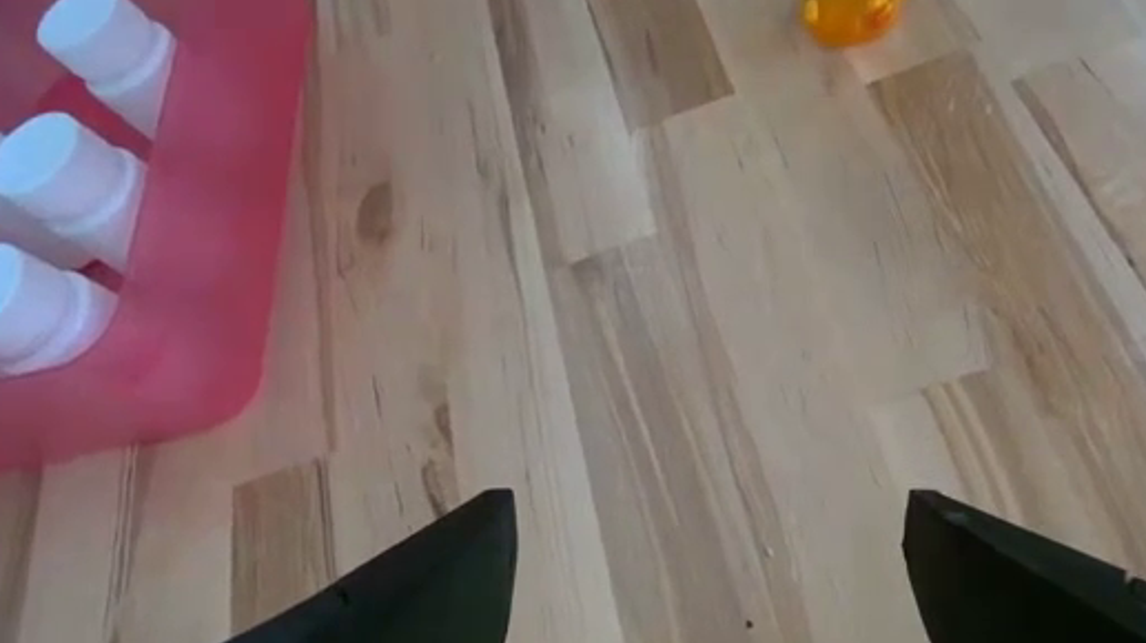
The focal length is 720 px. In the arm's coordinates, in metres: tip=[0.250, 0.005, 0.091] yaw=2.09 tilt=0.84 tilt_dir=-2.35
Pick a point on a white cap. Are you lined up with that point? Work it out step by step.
White cap: pixel (3, 296)
Where the gripper would land if it went straight down: (794, 613)
Gap right in the picture ~ -0.229 m
Gap up in the picture ~ 0.092 m
Picture right, in the arm's axes = (cos(yaw), sin(yaw)) = (cos(2.09), sin(2.09)) = (-0.496, 0.868)
Picture up, in the arm's axes = (-sin(yaw), cos(yaw)) = (-0.868, -0.496)
Move = gap right * picture right + gap up * picture up = -0.229 * (-0.496, 0.868) + 0.092 * (-0.868, -0.496) = (0.034, -0.244) m
Goal = tip + move = (0.250, 0.005) + (0.034, -0.244) = (0.284, -0.239) m
Distance to move = sqrt(0.034**2 + (-0.244)**2) = 0.246 m
Lined up (within 0.02 m)? 0.246 >= 0.02, so no
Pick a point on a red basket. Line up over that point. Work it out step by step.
Red basket: pixel (165, 380)
Where the gripper would land if it went straight down: (794, 613)
Gap right in the picture ~ -0.200 m
Gap up in the picture ~ 0.076 m
Picture right, in the arm's axes = (cos(yaw), sin(yaw)) = (cos(2.09), sin(2.09)) = (-0.496, 0.868)
Picture up, in the arm's axes = (-sin(yaw), cos(yaw)) = (-0.868, -0.496)
Move = gap right * picture right + gap up * picture up = -0.200 * (-0.496, 0.868) + 0.076 * (-0.868, -0.496) = (0.033, -0.211) m
Goal = tip + move = (0.250, 0.005) + (0.033, -0.211) = (0.283, -0.206) m
Distance to move = sqrt(0.033**2 + (-0.211)**2) = 0.214 m
Lined up before moving (within 0.02 m)? 0.214 >= 0.02, so no
